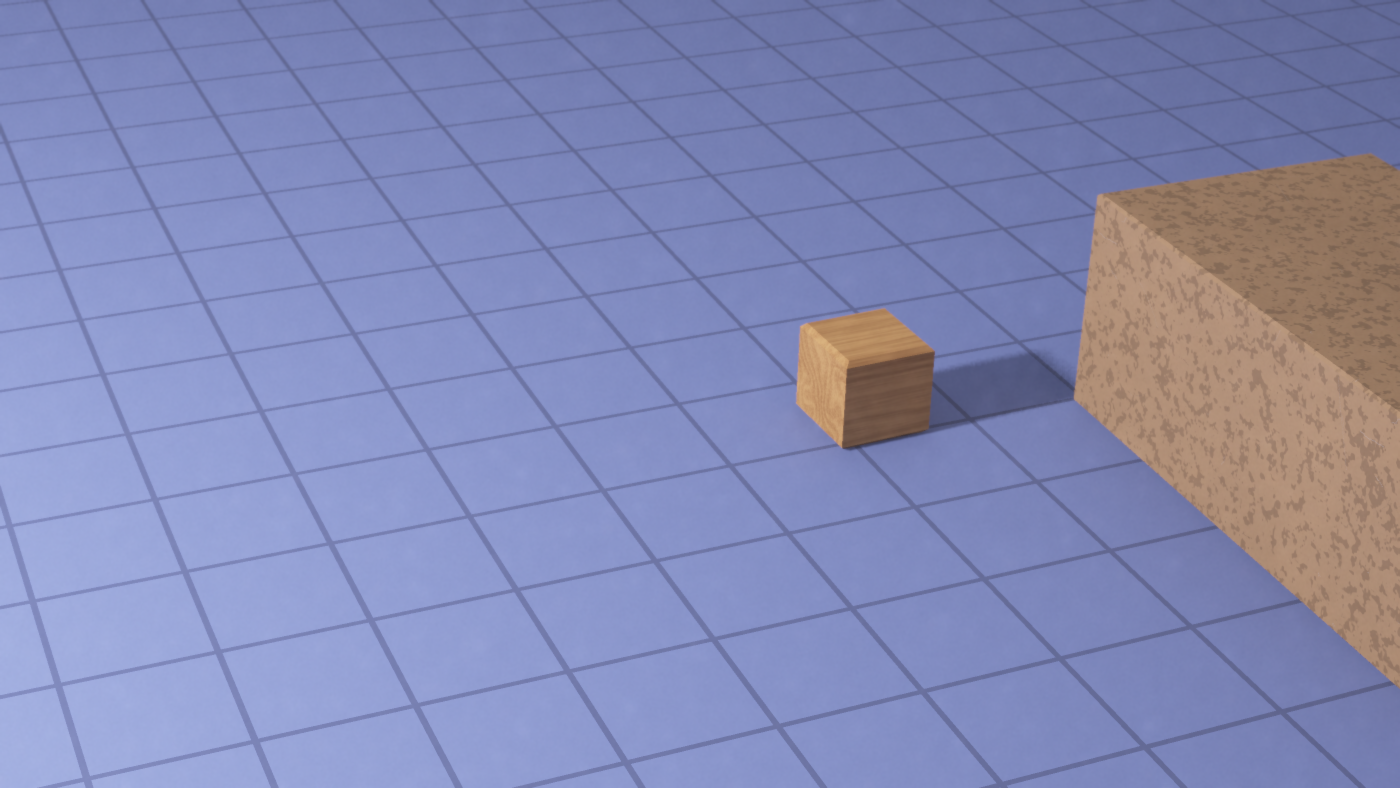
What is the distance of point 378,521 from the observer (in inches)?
23.58

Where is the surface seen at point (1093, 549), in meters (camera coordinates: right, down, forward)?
(0.102, 0.040, 0.596)

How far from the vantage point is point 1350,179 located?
2.124 feet

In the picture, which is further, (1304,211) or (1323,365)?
(1304,211)

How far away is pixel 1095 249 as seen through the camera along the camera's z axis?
641 mm

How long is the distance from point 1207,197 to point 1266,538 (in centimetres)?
10.3

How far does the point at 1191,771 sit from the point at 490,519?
0.193 metres

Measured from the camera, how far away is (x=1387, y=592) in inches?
21.32

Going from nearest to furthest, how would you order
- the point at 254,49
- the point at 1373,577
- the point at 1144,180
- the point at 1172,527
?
the point at 1373,577, the point at 1172,527, the point at 1144,180, the point at 254,49

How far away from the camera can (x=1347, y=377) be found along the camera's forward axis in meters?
0.543

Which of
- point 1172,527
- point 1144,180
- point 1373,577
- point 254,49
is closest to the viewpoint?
point 1373,577

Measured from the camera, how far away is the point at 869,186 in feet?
2.624

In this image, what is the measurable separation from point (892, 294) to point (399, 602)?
224mm

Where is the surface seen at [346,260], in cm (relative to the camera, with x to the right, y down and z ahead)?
(-11.3, -4.3, 73.7)

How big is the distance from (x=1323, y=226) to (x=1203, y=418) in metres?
0.064

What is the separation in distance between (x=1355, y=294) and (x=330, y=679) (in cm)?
27.1

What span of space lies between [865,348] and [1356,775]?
183 mm

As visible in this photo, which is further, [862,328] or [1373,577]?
[862,328]

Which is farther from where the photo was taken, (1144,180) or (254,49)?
(254,49)

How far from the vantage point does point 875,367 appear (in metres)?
0.628

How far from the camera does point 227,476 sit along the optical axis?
61.7 centimetres

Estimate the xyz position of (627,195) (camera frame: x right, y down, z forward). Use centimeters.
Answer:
(-2.5, -6.8, 78.8)

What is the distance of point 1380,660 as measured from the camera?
1.799 feet
